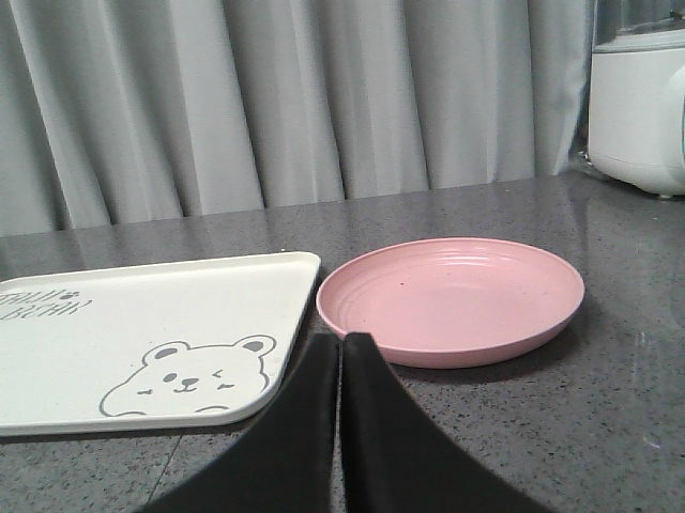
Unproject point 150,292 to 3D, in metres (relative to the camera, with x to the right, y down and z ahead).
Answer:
(-0.194, 0.053, 0.542)

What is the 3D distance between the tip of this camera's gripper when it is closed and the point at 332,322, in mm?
278

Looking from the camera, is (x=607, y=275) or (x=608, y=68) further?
(x=608, y=68)

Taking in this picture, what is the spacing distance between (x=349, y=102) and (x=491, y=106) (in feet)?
0.669

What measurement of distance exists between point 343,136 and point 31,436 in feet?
1.875

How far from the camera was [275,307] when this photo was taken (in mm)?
465

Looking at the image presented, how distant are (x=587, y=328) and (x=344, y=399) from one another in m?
0.329

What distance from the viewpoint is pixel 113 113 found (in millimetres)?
805

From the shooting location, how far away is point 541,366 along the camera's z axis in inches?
13.40

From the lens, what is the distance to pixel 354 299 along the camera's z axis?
0.448 meters

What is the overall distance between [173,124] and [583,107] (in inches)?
23.26

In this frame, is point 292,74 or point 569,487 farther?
point 292,74

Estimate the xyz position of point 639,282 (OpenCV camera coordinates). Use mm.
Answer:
(241, 34, 431)

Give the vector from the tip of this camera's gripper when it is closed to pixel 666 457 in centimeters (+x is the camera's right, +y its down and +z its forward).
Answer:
(15.7, 7.6, 13.8)

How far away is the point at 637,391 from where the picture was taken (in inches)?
12.10

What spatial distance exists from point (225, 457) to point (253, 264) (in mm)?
506

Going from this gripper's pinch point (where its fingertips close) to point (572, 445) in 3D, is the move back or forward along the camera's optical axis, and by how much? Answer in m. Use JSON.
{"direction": "forward", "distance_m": 0.155}

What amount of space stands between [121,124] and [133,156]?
0.164 feet

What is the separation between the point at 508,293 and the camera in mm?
429

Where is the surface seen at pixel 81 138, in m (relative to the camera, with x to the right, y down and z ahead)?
(-0.397, -0.157, 0.819)

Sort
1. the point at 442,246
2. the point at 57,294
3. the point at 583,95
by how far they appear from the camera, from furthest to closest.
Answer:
the point at 583,95 > the point at 57,294 > the point at 442,246

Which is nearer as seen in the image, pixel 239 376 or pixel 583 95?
pixel 239 376

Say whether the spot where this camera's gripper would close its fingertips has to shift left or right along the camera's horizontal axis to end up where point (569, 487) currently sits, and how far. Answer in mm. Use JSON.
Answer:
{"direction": "right", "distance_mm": 107}

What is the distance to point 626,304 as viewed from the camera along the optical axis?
1.313 feet

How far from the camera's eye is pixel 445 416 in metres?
0.308

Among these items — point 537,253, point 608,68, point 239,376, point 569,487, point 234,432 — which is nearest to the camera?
point 569,487

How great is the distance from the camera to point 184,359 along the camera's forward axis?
1.317 feet
